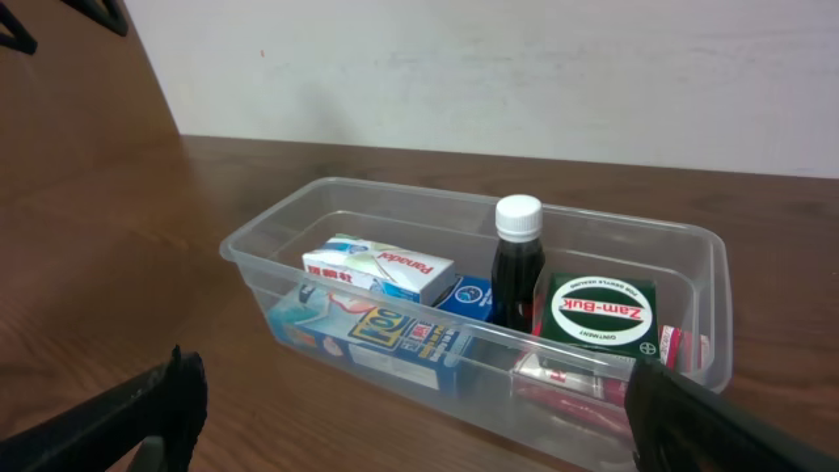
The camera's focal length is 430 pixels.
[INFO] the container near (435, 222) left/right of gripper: Right
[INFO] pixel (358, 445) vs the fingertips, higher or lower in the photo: Lower
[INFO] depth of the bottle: 0.279m
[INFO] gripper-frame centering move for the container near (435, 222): Right by 0.015m and down by 0.068m
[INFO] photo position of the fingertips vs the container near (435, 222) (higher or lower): Lower
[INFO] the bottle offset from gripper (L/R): Right by 0.067m
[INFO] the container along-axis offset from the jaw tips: 0.257m
